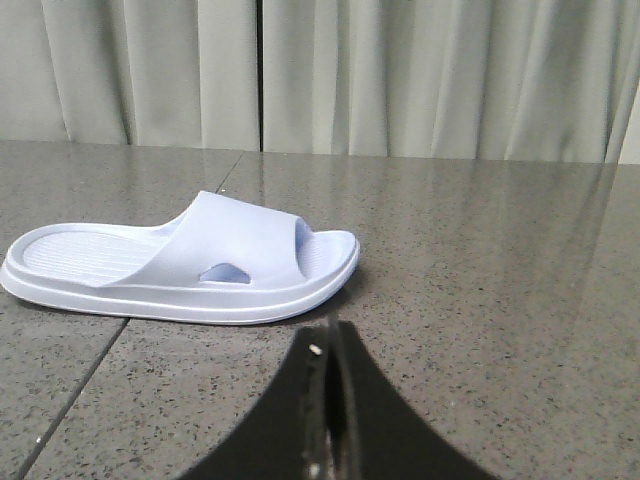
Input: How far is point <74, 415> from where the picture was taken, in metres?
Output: 0.232 metres.
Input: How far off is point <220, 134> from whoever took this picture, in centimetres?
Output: 74.7 centimetres.
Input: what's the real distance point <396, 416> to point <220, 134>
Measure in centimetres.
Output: 71.1 centimetres.
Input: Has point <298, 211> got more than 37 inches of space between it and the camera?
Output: Nope.
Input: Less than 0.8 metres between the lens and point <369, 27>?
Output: Yep.
